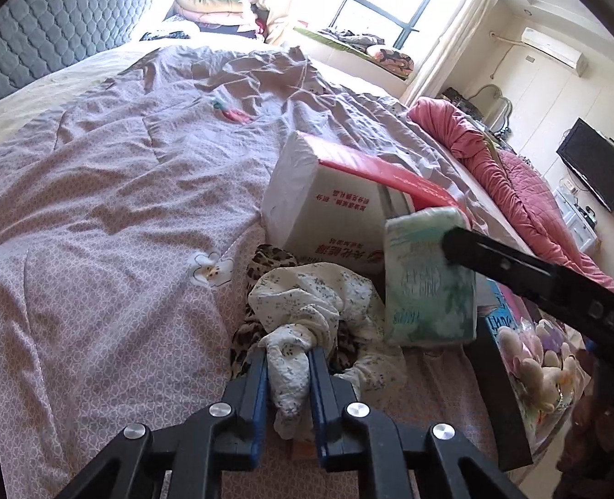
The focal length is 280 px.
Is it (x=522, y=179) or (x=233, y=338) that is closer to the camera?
(x=233, y=338)

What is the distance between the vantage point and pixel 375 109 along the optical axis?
0.76m

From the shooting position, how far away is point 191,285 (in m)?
0.15

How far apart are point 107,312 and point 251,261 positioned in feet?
0.30

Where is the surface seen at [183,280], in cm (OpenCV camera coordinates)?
(-7.2, 1.7, 15.2)

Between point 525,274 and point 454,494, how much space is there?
0.10 meters

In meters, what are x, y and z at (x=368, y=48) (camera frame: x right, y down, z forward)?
(0.697, -2.247, 2.474)

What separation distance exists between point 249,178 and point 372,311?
0.17 m

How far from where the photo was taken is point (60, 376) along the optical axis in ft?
0.27

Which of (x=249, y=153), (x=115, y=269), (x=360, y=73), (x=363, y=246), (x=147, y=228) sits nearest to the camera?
(x=115, y=269)

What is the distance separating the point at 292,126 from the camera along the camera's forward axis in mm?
420

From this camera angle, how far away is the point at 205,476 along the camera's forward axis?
4.4 cm

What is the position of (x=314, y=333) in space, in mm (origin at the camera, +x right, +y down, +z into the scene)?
(4, 38, 125)

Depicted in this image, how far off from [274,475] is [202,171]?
24.0cm

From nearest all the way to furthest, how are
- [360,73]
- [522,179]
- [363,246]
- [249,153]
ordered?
[363,246] < [249,153] < [522,179] < [360,73]

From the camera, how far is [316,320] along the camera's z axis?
126 mm

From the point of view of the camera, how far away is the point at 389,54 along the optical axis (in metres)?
2.39

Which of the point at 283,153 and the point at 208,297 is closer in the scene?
the point at 208,297

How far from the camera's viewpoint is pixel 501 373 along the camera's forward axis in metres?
0.18

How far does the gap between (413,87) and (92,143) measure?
3.25m

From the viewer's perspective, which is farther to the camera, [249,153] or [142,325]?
[249,153]

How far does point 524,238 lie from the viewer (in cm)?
74.5

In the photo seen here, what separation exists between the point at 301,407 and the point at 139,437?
6.2 centimetres
